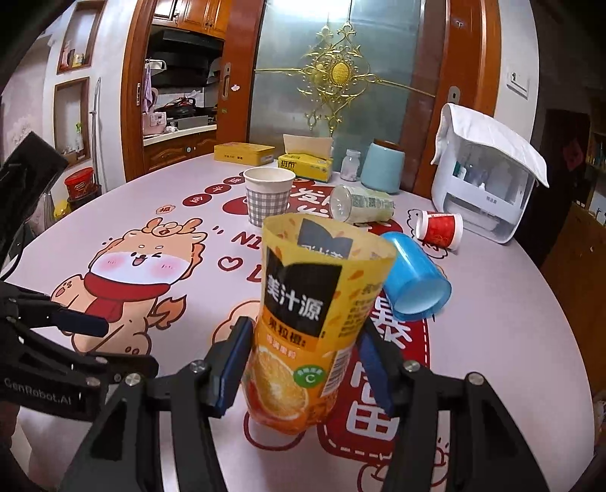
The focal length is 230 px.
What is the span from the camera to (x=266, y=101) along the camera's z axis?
2.144 ft

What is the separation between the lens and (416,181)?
2.083ft

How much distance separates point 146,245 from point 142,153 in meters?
1.182

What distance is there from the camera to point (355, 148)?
2.181 feet

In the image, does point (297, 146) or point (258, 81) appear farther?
point (258, 81)

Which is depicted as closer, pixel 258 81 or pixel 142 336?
pixel 142 336

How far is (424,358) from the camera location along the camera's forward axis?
0.631 ft

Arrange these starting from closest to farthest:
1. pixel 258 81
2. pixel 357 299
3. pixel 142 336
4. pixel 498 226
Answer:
1. pixel 357 299
2. pixel 142 336
3. pixel 498 226
4. pixel 258 81

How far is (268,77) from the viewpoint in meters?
0.598

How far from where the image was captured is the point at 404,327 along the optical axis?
0.736 feet

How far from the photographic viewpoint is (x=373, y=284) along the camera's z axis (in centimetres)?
8.4

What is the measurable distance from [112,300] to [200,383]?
214 millimetres

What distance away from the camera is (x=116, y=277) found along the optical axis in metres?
0.219

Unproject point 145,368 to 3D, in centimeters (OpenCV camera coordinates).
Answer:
(-9.8, 6.7, 10.7)

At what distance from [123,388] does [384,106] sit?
30.93 inches

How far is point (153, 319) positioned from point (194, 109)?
1911mm

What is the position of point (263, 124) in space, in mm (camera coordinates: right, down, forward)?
(-143, -478, 704)

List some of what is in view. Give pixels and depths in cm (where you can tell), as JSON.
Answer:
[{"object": "yellow-orange juice-label cup", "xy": [303, 321], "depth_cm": 8.6}, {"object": "clear bottle", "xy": [360, 208]}, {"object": "checked paper cup", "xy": [268, 195], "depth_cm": 29.0}, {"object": "small red cup", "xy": [439, 229], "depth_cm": 34.9}, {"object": "blue cup", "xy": [414, 278], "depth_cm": 20.3}, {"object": "white appliance", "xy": [488, 189], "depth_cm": 42.5}]
